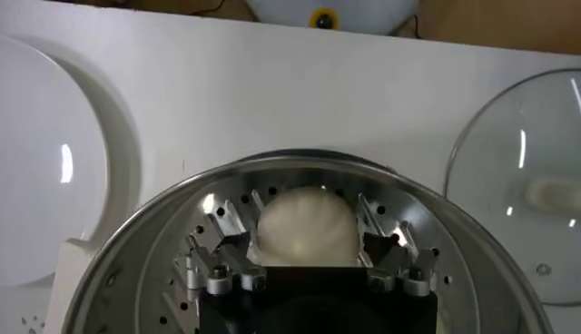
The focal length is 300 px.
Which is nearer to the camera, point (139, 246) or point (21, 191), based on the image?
point (139, 246)

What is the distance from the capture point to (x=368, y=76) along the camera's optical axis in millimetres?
368

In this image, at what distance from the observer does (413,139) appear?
37.1 centimetres

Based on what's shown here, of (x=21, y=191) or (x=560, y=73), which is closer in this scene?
(x=560, y=73)

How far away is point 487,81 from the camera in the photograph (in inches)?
14.26

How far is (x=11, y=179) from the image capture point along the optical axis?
0.40 metres

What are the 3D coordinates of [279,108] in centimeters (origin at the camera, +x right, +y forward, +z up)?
(-1.9, 37.6, 7.5)

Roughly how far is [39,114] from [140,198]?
168mm

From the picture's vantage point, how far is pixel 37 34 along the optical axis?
381 millimetres

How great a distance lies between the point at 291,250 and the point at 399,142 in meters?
0.22

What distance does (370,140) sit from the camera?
37.4 cm

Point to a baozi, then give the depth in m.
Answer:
[304, 227], 0.226 m

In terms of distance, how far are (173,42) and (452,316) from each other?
16.50 inches

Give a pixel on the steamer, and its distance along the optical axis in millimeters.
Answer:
[136, 262], 215 millimeters

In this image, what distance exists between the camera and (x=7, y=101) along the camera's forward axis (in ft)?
1.27

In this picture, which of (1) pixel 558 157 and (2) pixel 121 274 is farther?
(1) pixel 558 157

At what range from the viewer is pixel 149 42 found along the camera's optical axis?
376 mm

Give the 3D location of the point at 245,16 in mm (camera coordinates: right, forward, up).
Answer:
(-168, 1027, 526)

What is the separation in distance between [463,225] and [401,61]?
26.2 centimetres
